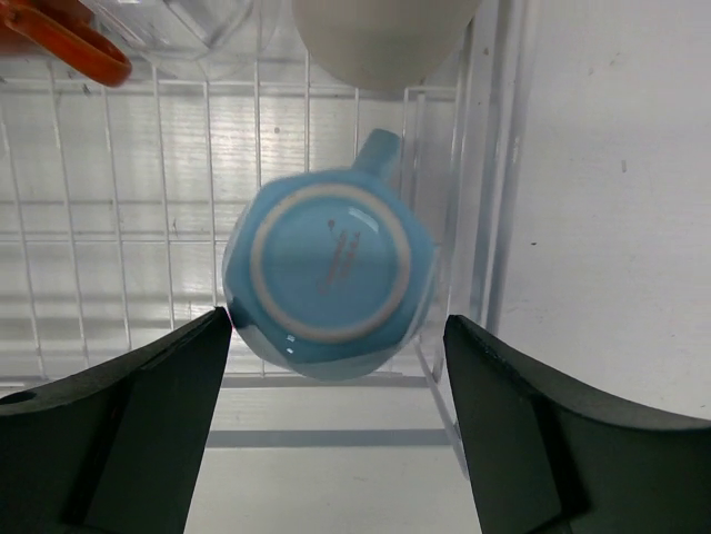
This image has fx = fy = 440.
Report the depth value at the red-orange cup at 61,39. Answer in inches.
~7.0 inches.

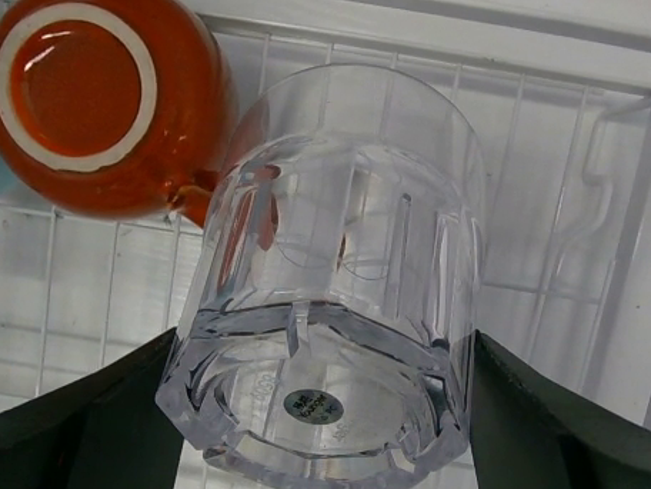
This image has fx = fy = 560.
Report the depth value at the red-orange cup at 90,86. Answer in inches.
~6.9 inches.

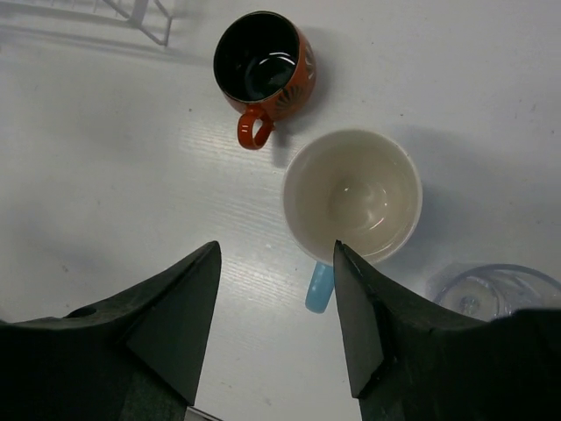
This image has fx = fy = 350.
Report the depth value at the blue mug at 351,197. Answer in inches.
~11.3 inches.

